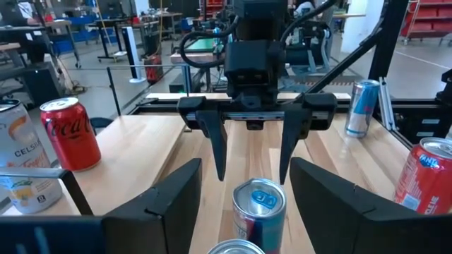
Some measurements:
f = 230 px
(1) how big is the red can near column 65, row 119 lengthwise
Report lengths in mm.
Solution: It measures roughly 127 millimeters.
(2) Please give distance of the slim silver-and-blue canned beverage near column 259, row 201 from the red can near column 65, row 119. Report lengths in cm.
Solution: I'd say 33.1 centimeters.
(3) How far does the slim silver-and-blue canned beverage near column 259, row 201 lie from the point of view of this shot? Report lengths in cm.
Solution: I'd say 22.1 centimeters.
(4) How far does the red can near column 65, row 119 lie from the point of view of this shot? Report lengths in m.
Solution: Roughly 0.360 meters.
